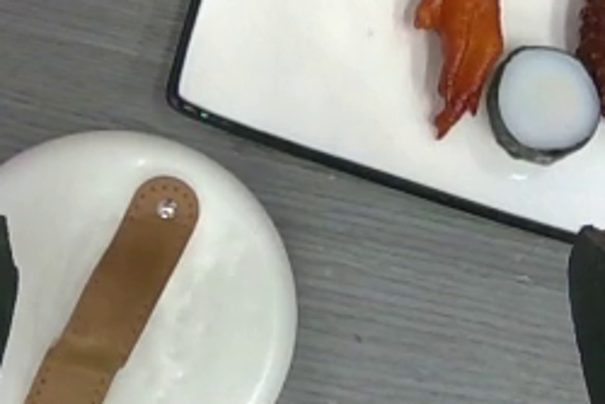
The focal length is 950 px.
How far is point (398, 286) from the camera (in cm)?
30.3
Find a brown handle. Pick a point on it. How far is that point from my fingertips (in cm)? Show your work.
Where the fingertips would meet: pixel (290, 243), depth ≈ 14.9 cm
Brown handle: pixel (124, 320), depth ≈ 24.4 cm
Ahead = object depth - fingertip depth = 24.4 - 14.9 = 9.5 cm
Right of the fingertips ≈ -4.4 cm
Down from the fingertips ≈ 3.1 cm
Distance = sqrt(ahead^2 + right^2 + down^2) = sqrt(9.5^2 + (-4.4)^2 + 3.1^2) = 10.9 cm
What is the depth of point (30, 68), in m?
0.291
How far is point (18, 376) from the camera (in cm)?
25.4
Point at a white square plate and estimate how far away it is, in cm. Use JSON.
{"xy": [354, 32], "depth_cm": 29.7}
